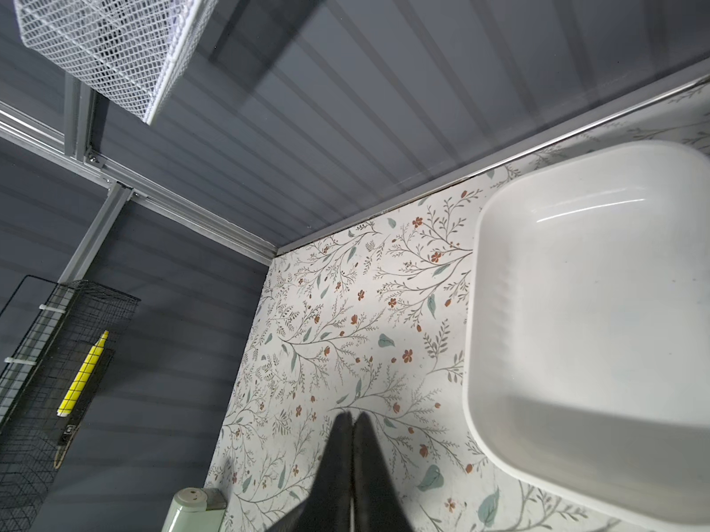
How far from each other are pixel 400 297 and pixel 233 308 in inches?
21.16

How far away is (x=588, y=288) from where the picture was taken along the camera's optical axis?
0.898 feet

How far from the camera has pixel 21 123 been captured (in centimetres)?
55.7

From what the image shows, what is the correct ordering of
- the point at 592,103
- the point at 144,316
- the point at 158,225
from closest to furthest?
1. the point at 592,103
2. the point at 144,316
3. the point at 158,225

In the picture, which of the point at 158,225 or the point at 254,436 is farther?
the point at 158,225

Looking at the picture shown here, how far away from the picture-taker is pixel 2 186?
0.547 m

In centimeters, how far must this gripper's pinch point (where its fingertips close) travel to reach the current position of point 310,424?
43.2

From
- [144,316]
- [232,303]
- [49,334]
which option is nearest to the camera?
[49,334]

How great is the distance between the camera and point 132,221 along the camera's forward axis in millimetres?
679

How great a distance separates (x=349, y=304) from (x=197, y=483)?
55.7 centimetres

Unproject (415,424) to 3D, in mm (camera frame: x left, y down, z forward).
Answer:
(-70, 172, 350)

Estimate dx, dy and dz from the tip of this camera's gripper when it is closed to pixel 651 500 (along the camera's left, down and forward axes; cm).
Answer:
(-18.5, 8.7, 9.3)

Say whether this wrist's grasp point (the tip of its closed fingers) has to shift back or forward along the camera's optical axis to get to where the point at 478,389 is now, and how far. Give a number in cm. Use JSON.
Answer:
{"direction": "forward", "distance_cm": 16.8}

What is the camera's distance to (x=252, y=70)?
392 millimetres

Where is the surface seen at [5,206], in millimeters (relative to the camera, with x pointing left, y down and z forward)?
(646, -103, 546)

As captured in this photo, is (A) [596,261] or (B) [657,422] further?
(A) [596,261]

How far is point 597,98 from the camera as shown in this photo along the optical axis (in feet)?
1.130

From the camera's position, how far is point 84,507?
22.13 inches

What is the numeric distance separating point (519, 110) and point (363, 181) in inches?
10.47

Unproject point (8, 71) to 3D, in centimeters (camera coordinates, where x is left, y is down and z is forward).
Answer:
(55.9, -29.5, 47.1)

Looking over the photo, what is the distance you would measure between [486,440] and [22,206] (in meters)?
0.835

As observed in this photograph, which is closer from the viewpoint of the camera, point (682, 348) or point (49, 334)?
point (682, 348)

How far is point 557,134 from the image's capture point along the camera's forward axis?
14.42 inches

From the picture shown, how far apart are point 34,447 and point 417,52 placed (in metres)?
0.840

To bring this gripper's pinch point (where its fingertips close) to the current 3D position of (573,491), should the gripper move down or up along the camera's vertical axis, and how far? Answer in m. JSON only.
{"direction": "down", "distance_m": 0.083}

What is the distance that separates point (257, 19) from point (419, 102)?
21.2 cm

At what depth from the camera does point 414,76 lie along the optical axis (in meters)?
0.360
